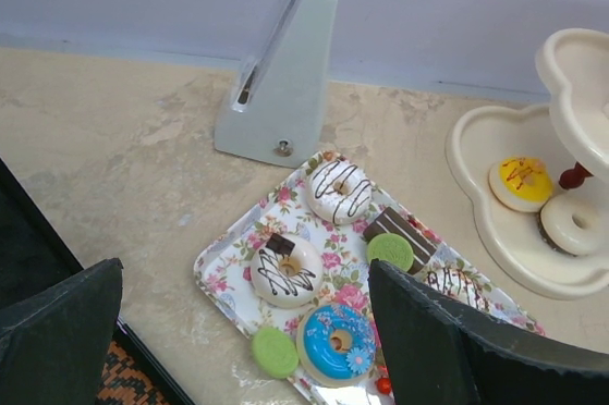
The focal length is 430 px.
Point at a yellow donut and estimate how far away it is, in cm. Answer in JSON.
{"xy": [521, 181], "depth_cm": 47.2}
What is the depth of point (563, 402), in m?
0.054
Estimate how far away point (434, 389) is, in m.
0.094
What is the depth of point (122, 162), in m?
0.442
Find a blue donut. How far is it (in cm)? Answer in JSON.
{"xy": [337, 341], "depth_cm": 35.8}
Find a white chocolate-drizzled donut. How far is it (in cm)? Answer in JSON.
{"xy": [284, 271], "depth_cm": 38.1}
